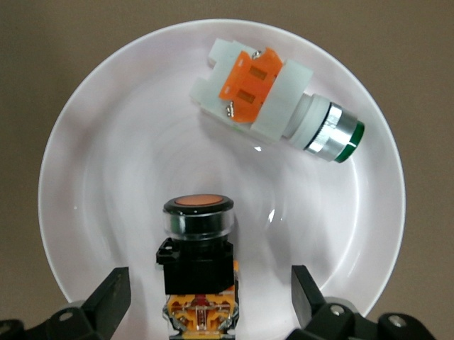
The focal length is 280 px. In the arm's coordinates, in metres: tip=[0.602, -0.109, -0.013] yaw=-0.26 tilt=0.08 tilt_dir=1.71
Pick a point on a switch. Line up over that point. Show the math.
Switch: pixel (211, 293)
Going straight down, the gripper lands at: (210, 270)
Error right in the picture ≈ 0.003 m
Error up in the picture ≈ 0.004 m
Picture right, in the arm's axes = (cos(yaw), sin(yaw)) = (cos(-0.26), sin(-0.26)) = (0.966, -0.257)
Picture up, in the arm's axes = (-sin(yaw), cos(yaw)) = (0.257, 0.966)
Move = error right × picture right + error up × picture up = 0.003 × (0.966, -0.257) + 0.004 × (0.257, 0.966) = (0.004, 0.003) m
Goal = tip + move = (0.602, -0.109) + (0.004, 0.003) = (0.606, -0.106) m
Length of the move = √(0.004² + 0.003²) = 0.005 m
Already lined up (within 0.02 m)? 0.005 < 0.02, so yes
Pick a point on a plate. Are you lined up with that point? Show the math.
Plate: pixel (107, 178)
Going straight down, the gripper lands at: (210, 270)
Error right in the picture ≈ -0.057 m
Error up in the picture ≈ 0.057 m
Picture right, in the arm's axes = (cos(yaw), sin(yaw)) = (cos(-0.26), sin(-0.26)) = (0.966, -0.257)
Picture up, in the arm's axes = (-sin(yaw), cos(yaw)) = (0.257, 0.966)
Move = error right × picture right + error up × picture up = -0.057 × (0.966, -0.257) + 0.057 × (0.257, 0.966) = (-0.040, 0.070) m
Goal = tip + move = (0.602, -0.109) + (-0.040, 0.070) = (0.562, -0.039) m
Length of the move = √((-0.040)² + 0.070²) = 0.081 m
Lined up (within 0.02 m)? 0.081 ≥ 0.02, so no
